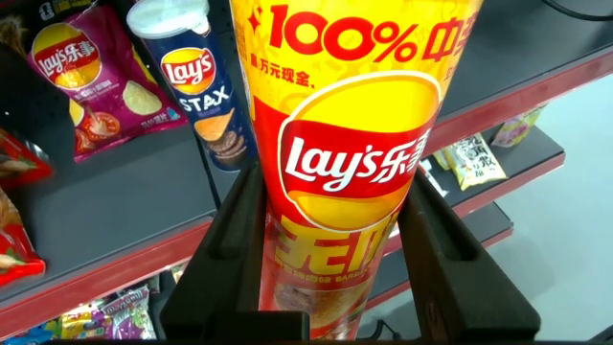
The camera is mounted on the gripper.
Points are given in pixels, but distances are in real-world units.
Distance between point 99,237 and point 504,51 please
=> 0.622 m
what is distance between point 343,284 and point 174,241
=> 0.302 m
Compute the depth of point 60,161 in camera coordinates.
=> 0.439 m
